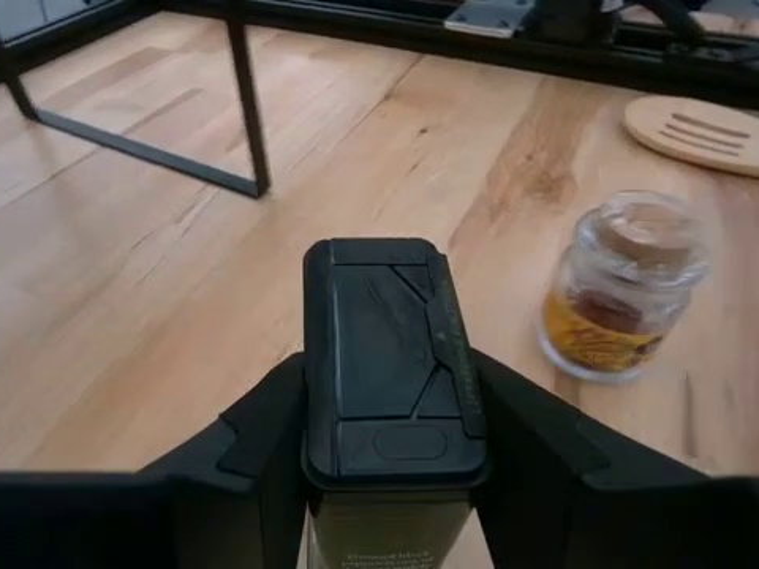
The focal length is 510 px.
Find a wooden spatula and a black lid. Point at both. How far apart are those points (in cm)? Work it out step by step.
Wooden spatula: at (713, 133), depth ≈ 29.3 cm
Black lid: at (321, 414), depth ≈ 8.5 cm
Gap in the image plane ≈ 24.7 cm
Depth gap = 29.3 - 8.5 = 20.8 cm
Straight-line distance = sqrt(gap in the image plane^2 + depth gap^2) = sqrt(24.7^2 + 20.8^2) = 32.3 cm
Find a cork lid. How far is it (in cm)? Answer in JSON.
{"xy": [650, 231], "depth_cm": 15.2}
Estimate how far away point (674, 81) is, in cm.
33.2
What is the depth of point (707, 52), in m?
0.325
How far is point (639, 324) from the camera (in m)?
0.162
